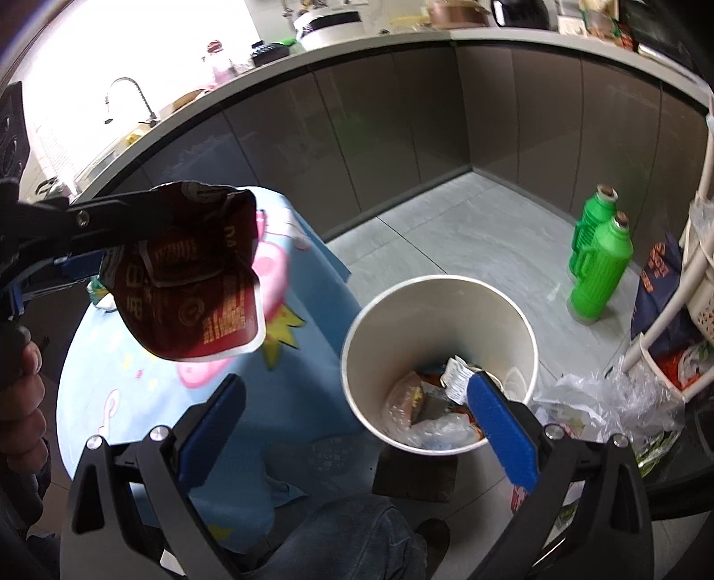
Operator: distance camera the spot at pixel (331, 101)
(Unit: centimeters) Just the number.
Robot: 81.2
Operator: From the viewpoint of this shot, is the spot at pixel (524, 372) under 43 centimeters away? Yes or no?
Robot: yes
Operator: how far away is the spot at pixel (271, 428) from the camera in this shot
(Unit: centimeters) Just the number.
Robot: 21.7
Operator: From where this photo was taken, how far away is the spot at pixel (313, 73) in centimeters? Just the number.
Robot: 71.4
